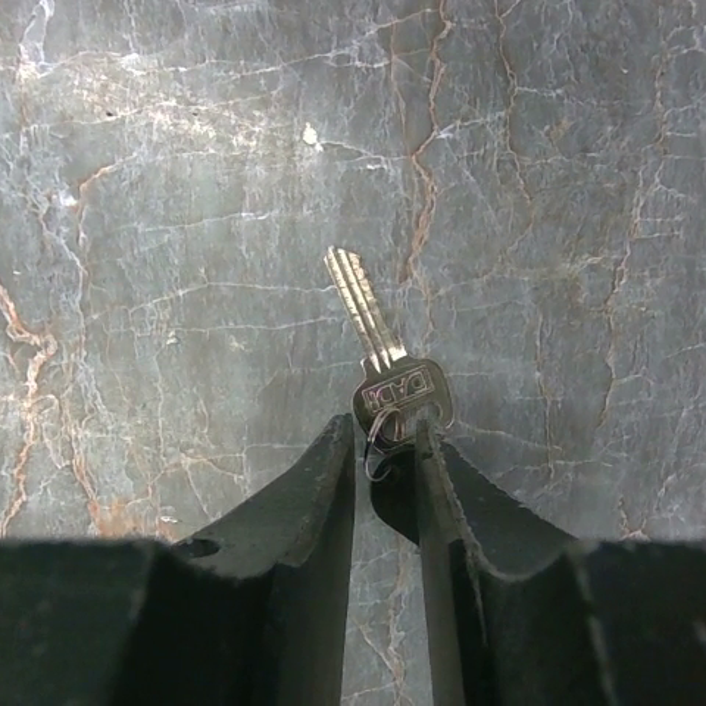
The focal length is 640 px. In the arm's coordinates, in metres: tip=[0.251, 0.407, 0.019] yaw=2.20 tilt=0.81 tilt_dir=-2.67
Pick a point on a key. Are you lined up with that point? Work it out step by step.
Key: at (405, 389)
Going straight down, the gripper lands at: (378, 419)
Gap right in the picture ≈ 0.007 m
Gap up in the picture ≈ 0.007 m
Picture right, in the arm's axes = (cos(yaw), sin(yaw)) = (cos(2.20), sin(2.20)) = (-0.589, 0.808)
Picture up, in the arm's axes = (-sin(yaw), cos(yaw)) = (-0.808, -0.589)
Move = gap right × picture right + gap up × picture up = 0.007 × (-0.589, 0.808) + 0.007 × (-0.808, -0.589) = (-0.010, 0.002) m
Goal = tip + move = (0.251, 0.407) + (-0.010, 0.002) = (0.241, 0.409) m
Length of the move = √((-0.010)² + 0.002²) = 0.010 m
Lined up (within 0.02 m)? 0.010 < 0.02, so yes
